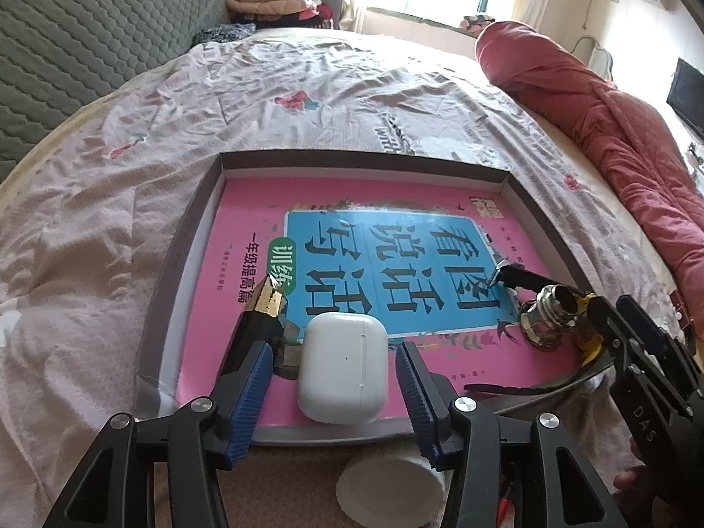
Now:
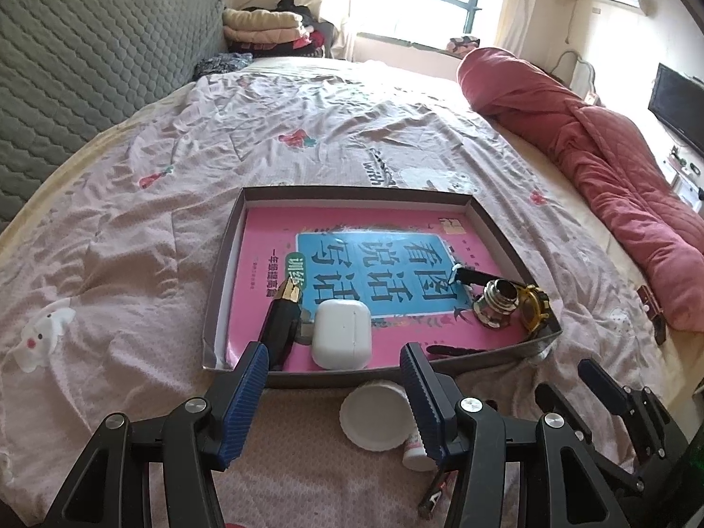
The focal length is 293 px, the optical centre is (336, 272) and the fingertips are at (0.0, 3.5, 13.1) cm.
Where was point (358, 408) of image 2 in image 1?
[364, 482]
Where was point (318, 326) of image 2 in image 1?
[308, 353]
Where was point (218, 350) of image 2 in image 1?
[167, 381]
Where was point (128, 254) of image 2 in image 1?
[75, 242]
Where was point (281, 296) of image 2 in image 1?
[254, 307]
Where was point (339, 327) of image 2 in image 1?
[340, 358]
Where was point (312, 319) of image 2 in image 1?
[300, 340]
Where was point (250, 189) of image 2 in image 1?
[230, 155]
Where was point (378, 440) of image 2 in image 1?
[388, 516]
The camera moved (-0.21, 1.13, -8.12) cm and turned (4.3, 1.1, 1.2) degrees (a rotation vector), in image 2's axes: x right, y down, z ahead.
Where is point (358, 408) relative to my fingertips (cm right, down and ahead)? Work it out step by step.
Match in image 1: (364, 482)
Lens distortion: too large to triangulate
Depth by eye ≈ 17.9 cm
Right of the camera ≈ 1.4 cm
Down from the camera ≈ 9.0 cm
Offset = (right, down, depth) - fingertips = (1.4, 9.0, 17.9) - (0.0, 3.5, 13.1) = (1.4, 5.5, 4.8) cm
Between the fingers? no
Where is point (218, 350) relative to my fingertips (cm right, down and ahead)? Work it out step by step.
Match in image 1: (167, 381)
Lens distortion: too large to triangulate
Depth by eye ≈ 20.1 cm
Right of the camera ≈ -8.8 cm
Down from the camera ≈ 5.8 cm
Offset = (right, down, depth) - fingertips = (-8.8, 5.8, 20.1) - (0.0, 3.5, 13.1) = (-8.8, 2.3, 7.0) cm
Between the fingers? no
